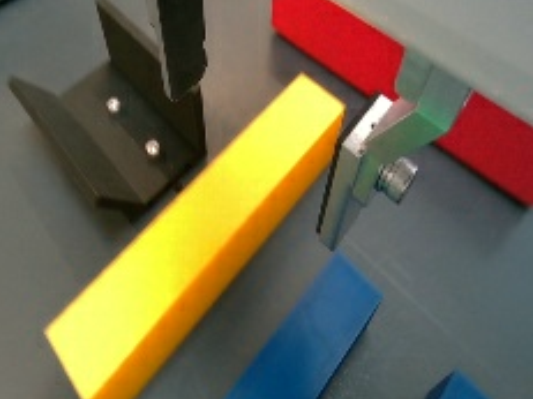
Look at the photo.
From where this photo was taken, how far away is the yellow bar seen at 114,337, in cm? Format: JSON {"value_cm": 17}
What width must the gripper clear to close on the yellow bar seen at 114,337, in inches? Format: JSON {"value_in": 2}
